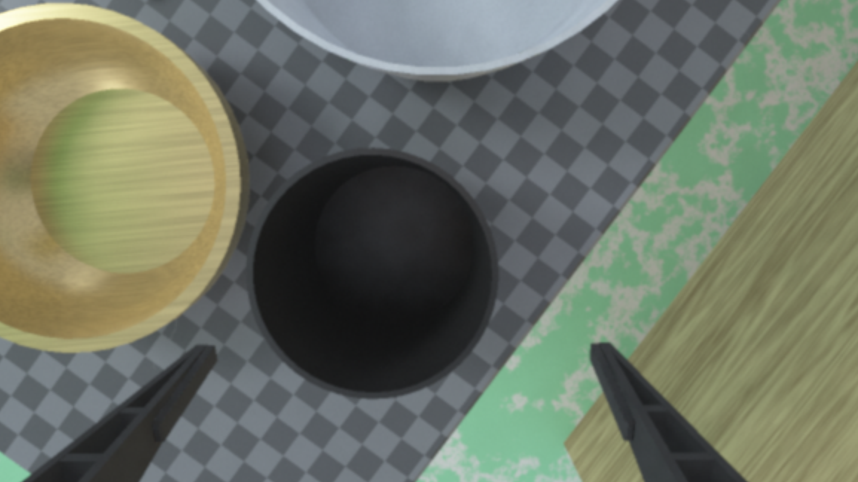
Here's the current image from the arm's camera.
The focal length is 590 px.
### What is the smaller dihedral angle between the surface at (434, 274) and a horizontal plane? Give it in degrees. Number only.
0

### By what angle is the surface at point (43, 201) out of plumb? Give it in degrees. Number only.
90

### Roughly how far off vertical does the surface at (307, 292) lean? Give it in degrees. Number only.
0

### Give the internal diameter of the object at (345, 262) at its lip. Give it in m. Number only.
0.07

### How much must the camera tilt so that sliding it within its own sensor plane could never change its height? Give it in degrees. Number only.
5

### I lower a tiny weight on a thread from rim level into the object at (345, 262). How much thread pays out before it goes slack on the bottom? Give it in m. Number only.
0.08

